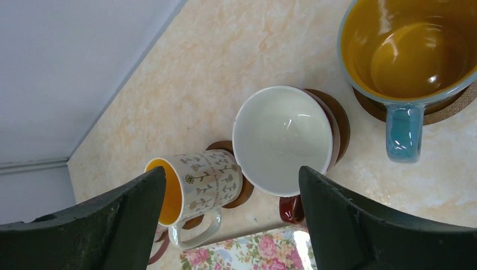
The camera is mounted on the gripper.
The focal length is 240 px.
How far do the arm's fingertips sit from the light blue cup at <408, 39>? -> 220 millimeters.
